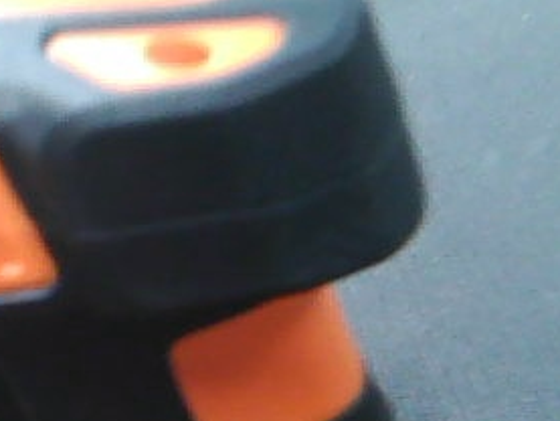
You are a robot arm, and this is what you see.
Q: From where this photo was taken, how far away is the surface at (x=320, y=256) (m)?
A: 0.105 meters
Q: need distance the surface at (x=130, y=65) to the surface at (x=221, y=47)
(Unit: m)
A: 0.010 meters
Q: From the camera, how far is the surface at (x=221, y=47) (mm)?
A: 102 millimeters
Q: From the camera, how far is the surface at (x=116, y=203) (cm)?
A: 9.7 centimeters
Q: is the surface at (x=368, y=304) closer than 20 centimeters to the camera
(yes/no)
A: No
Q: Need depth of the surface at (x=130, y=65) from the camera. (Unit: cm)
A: 9.9 centimeters
